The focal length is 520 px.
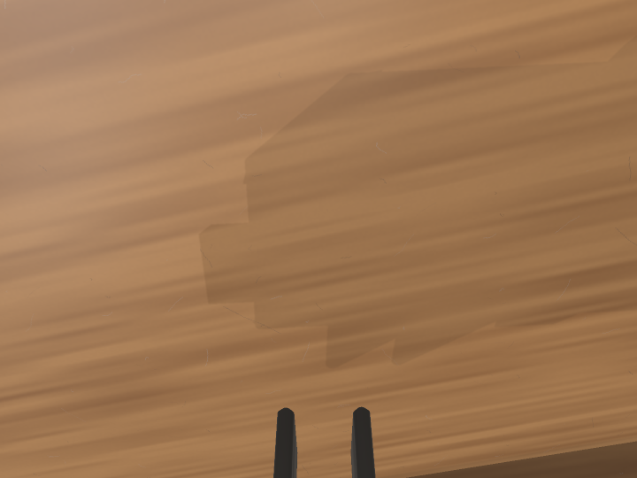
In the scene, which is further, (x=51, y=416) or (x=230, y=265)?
(x=51, y=416)

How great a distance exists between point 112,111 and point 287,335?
0.065 m

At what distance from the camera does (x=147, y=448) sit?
15.3 centimetres

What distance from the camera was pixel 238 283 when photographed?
11.6 cm

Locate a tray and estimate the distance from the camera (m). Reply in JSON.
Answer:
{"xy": [318, 236], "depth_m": 0.109}

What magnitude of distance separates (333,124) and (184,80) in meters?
0.027

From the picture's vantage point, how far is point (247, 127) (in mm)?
94

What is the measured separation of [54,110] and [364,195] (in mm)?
58

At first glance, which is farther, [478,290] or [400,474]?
[400,474]

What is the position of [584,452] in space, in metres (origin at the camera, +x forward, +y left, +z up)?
(0.162, -0.083, -0.067)

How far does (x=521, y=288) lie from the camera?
0.120 metres

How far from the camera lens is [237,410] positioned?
0.144 metres

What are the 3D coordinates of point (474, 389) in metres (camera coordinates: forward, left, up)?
(0.142, -0.043, -0.041)

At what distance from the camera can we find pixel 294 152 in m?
0.097

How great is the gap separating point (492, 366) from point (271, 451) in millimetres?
70

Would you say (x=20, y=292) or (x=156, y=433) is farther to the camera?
(x=156, y=433)

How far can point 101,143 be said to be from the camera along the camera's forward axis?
95 millimetres

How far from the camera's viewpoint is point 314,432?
151 mm
